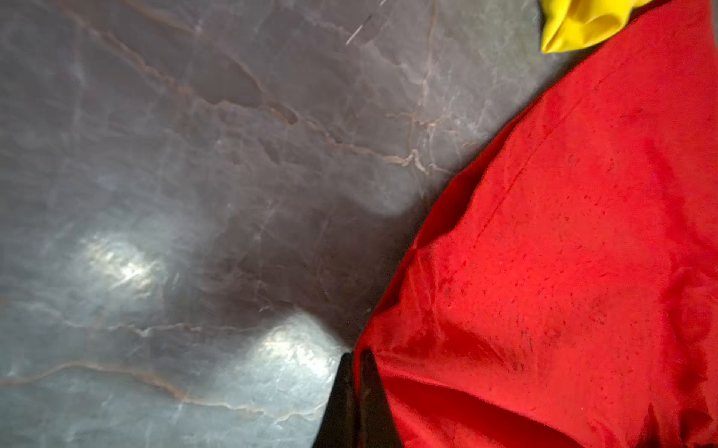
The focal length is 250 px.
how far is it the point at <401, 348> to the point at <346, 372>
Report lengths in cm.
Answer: 5 centimeters.
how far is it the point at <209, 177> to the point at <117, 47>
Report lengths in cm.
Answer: 4 centimeters.
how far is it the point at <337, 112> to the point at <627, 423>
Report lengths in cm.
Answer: 33 centimeters.
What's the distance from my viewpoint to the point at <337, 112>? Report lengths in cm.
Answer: 10 centimeters.
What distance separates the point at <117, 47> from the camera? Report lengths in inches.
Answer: 3 inches.
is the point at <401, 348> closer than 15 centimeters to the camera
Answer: Yep.
